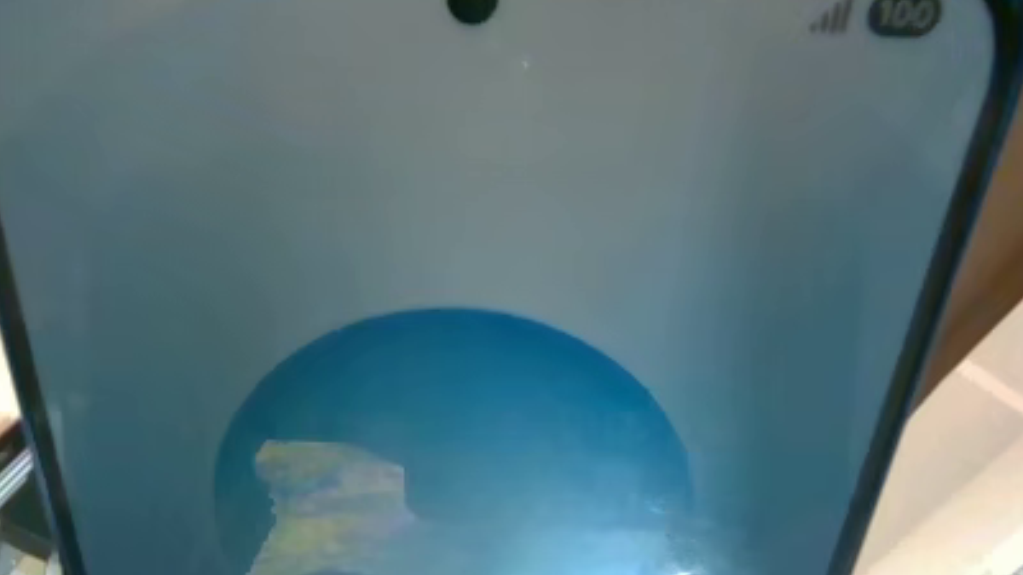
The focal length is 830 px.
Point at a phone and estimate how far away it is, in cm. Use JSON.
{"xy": [474, 205], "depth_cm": 6.5}
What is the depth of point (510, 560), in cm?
8.0
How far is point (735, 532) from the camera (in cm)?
7.8
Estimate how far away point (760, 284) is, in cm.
6.7
